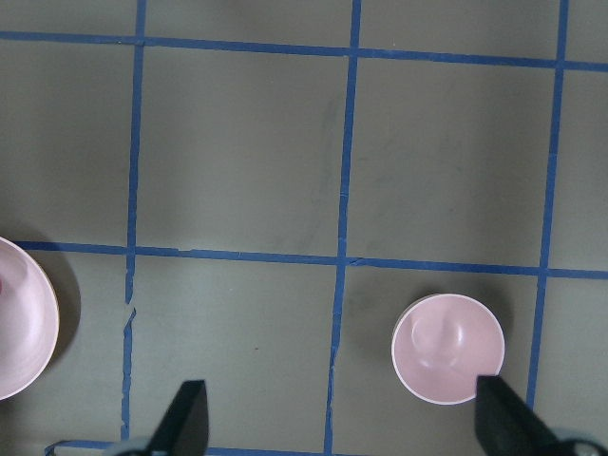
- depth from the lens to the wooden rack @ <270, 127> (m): No wooden rack visible.
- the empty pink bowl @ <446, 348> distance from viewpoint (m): 0.518
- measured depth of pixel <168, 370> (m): 0.519
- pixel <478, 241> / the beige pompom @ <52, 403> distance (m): Not in this picture.
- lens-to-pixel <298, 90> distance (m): 0.502
